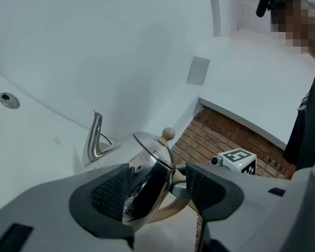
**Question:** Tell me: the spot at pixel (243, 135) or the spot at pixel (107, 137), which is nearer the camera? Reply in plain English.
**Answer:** Pretty sure it's the spot at pixel (107, 137).

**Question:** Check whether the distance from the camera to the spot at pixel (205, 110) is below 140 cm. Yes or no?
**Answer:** Yes

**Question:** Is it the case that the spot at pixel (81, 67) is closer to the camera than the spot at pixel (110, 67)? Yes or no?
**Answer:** Yes

